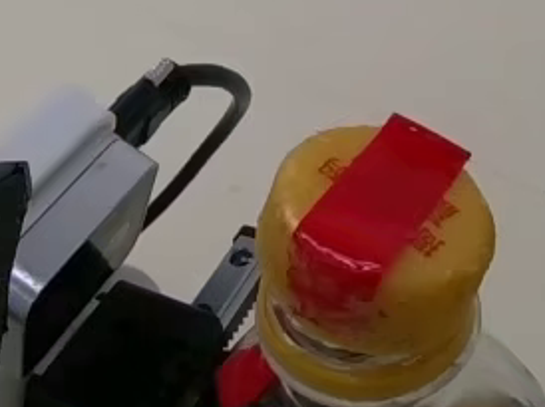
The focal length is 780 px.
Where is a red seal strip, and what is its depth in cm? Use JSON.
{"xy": [382, 193], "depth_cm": 8.9}
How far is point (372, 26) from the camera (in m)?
0.526
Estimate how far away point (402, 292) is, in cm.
8.5
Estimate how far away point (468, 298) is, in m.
0.089
